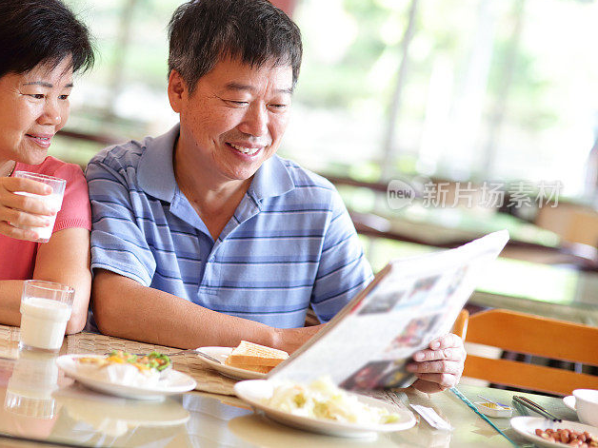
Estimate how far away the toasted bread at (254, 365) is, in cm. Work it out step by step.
Edges: (224, 361), (276, 364)
Physical span ≈ 6.8 cm
Span in the image = sqrt((276 - 224)^2 + (364 - 361)^2) = 52 px
Focal length ≈ 1650 px
Distance from the camera = focal length * physical span / span in the image = 1650 * 6.8 / 52 = 215.8 cm
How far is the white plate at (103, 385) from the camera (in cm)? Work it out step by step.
Edges: (55, 361), (194, 389)
Physical span ≈ 16.8 cm
Span in the image = sqrt((194 - 55)^2 + (389 - 361)^2) = 142 px
Distance from the camera = focal length * physical span / span in the image = 1650 * 16.8 / 142 = 195.2 cm
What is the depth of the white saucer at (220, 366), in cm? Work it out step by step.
Edges: (194, 349), (266, 375)
Physical span ≈ 9.8 cm
Span in the image = sqrt((266 - 194)^2 + (375 - 349)^2) = 77 px
Distance from the camera = focal length * physical span / span in the image = 1650 * 9.8 / 77 = 210.0 cm
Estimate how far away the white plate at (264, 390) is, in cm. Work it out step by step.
Edges: (235, 395), (416, 424)
Physical span ≈ 21.6 cm
Span in the image = sqrt((416 - 235)^2 + (424 - 395)^2) = 183 px
Distance from the camera = focal length * physical span / span in the image = 1650 * 21.6 / 183 = 194.8 cm
